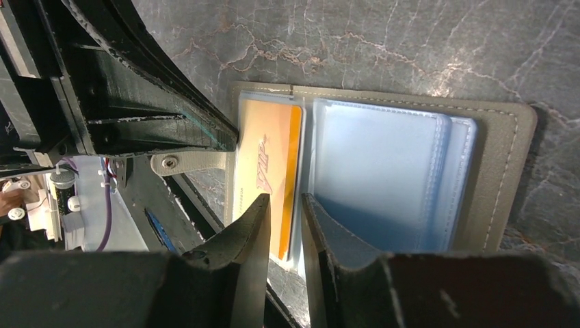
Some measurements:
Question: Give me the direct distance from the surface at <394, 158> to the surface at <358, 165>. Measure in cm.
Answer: 1.7 centimetres

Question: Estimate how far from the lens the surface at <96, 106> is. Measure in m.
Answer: 0.157 metres

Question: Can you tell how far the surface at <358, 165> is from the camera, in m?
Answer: 0.128 metres

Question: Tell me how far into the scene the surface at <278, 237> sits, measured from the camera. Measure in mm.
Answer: 168 millimetres

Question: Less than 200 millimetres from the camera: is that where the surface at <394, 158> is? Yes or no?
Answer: yes

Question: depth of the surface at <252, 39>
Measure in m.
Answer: 0.175 metres

